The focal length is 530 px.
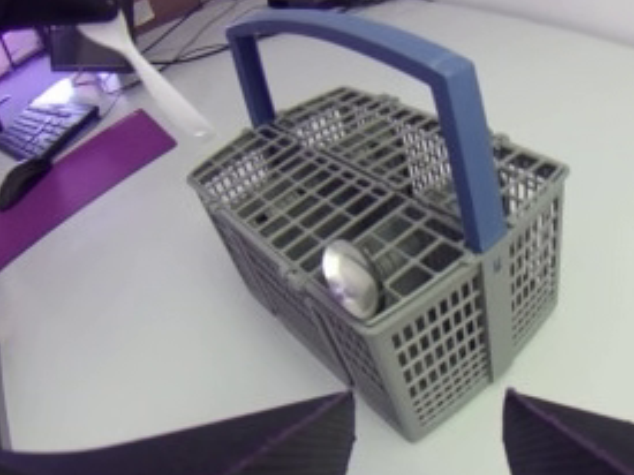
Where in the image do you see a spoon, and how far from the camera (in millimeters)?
[346,277], 215 millimeters

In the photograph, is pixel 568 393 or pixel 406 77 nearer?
pixel 568 393

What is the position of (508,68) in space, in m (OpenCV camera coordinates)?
(0.243, -0.228, 0.632)

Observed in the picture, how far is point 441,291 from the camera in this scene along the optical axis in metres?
0.23

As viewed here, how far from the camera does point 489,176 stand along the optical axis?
21.6 cm

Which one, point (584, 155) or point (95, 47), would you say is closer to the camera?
point (584, 155)

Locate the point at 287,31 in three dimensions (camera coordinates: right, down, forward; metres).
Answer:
(-0.020, -0.110, 0.266)

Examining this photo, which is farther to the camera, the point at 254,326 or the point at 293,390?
the point at 254,326

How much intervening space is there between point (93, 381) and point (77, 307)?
11.6 centimetres

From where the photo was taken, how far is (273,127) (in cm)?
38.2

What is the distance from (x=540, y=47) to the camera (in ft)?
2.18

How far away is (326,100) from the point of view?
39.6 cm

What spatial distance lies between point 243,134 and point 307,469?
0.32m

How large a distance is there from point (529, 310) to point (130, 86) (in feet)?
3.26

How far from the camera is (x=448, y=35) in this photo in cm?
76.6

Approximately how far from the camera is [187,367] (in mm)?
400

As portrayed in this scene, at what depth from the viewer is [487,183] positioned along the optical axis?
0.22 meters

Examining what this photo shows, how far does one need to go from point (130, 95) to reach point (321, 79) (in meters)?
0.46
